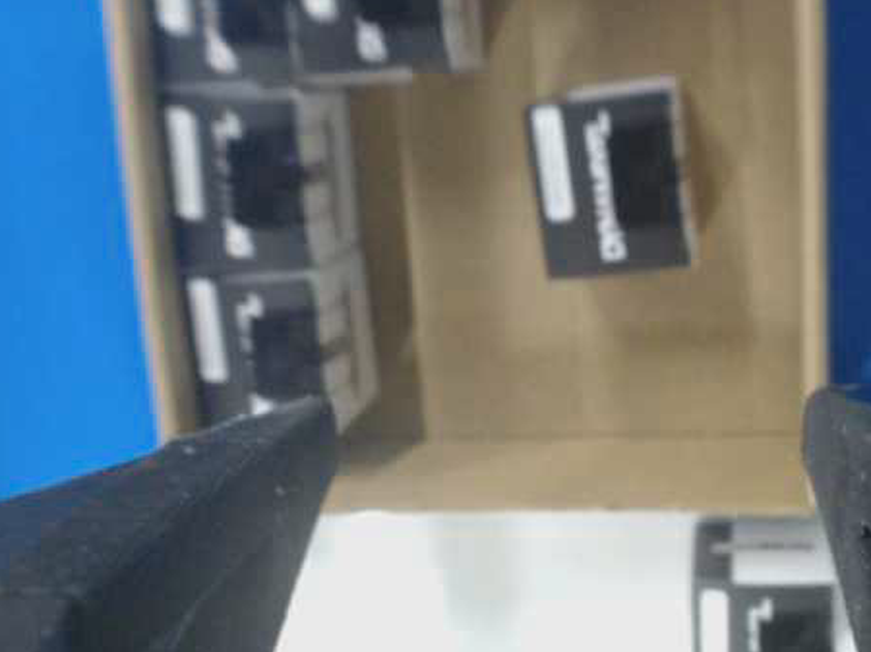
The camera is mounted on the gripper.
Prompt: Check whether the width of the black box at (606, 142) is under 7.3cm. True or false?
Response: True.

